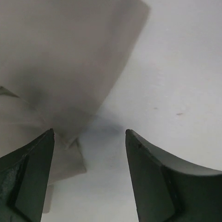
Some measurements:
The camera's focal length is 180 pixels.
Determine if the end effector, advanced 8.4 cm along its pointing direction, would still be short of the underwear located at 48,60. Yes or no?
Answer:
no
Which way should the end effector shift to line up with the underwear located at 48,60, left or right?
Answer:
left
